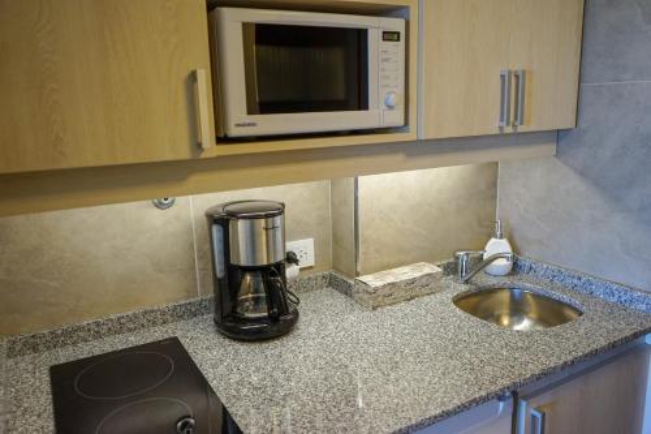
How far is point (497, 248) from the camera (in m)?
1.817
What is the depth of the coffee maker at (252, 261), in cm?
136.8
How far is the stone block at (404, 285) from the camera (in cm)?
161.6
